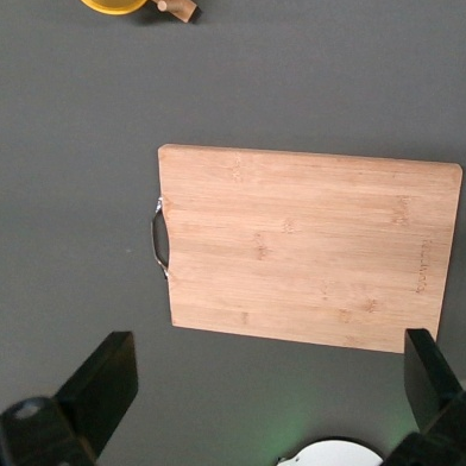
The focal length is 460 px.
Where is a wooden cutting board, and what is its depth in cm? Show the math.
Position in the image: (309, 245)
Edges: (167, 240), (450, 259)
Size in the image = √((450 − 167)² + (259 − 240)²) = 284 px
Real size ≈ 32.8 cm
Depth = focal length × real size / size in the image = 460 × 32.8 / 284 = 53.1 cm
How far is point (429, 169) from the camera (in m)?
0.479
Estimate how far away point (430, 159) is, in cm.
48.8
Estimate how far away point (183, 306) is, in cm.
58.3
